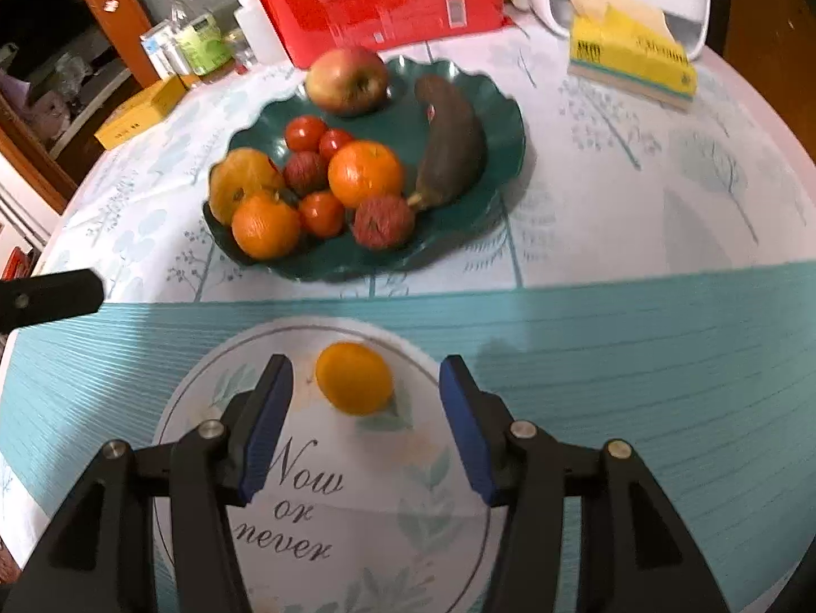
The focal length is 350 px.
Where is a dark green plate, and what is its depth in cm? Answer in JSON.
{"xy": [400, 126], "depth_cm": 25.9}
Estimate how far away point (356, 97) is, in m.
0.25
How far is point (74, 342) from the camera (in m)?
0.25
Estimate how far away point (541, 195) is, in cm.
19.6
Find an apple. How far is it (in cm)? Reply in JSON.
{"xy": [347, 83], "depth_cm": 24.2}
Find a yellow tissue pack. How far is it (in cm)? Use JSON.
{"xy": [616, 50], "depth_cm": 20.2}
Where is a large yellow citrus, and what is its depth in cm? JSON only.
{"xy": [353, 376], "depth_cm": 14.2}
